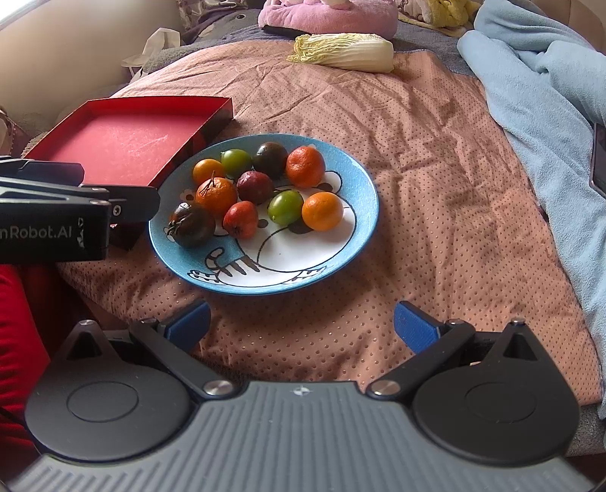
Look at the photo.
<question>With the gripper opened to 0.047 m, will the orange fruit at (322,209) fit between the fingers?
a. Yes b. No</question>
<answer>a. Yes</answer>
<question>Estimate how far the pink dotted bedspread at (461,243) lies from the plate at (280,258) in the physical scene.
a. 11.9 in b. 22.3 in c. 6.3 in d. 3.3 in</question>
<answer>c. 6.3 in</answer>
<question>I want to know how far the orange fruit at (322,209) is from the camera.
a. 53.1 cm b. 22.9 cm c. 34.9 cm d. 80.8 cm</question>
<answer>b. 22.9 cm</answer>
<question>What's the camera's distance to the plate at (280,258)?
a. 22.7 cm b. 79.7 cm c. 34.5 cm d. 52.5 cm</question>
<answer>a. 22.7 cm</answer>
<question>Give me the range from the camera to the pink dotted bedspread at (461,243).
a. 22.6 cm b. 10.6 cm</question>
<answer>a. 22.6 cm</answer>
